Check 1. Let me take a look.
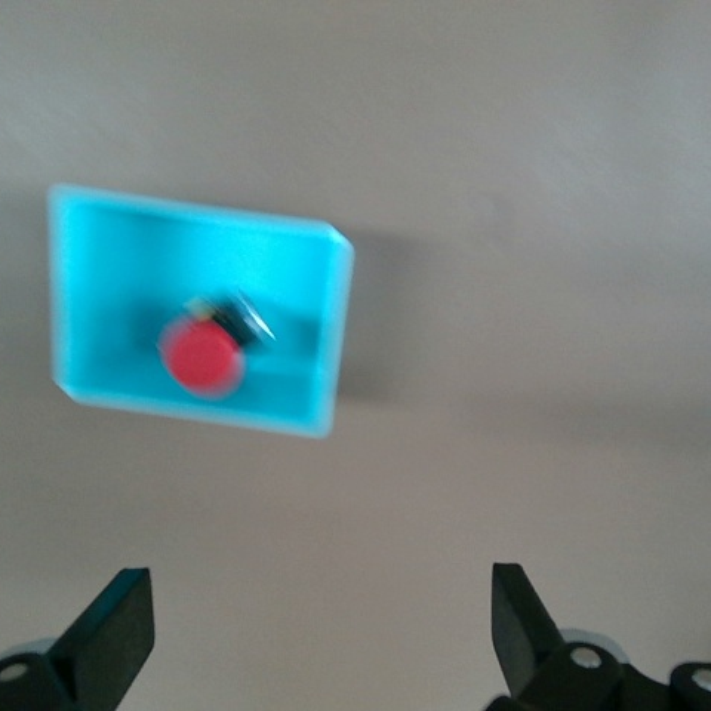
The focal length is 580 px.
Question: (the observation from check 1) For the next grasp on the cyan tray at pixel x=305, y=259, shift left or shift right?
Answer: left

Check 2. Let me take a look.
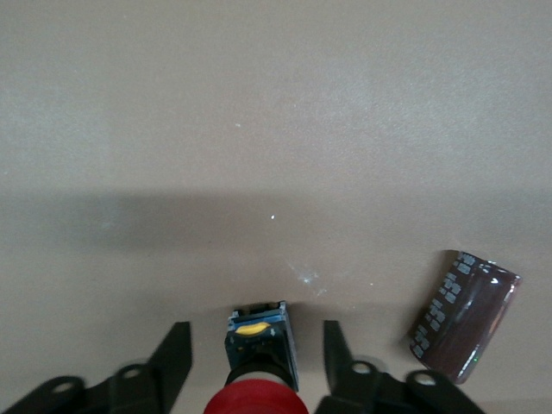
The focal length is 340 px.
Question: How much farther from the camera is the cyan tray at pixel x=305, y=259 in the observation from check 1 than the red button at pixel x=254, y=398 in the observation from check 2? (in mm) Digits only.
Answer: 242

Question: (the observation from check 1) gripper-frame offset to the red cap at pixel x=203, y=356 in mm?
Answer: left by 69 / up by 54 / forward by 127

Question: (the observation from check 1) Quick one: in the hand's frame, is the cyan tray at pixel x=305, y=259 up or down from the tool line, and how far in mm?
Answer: up by 108

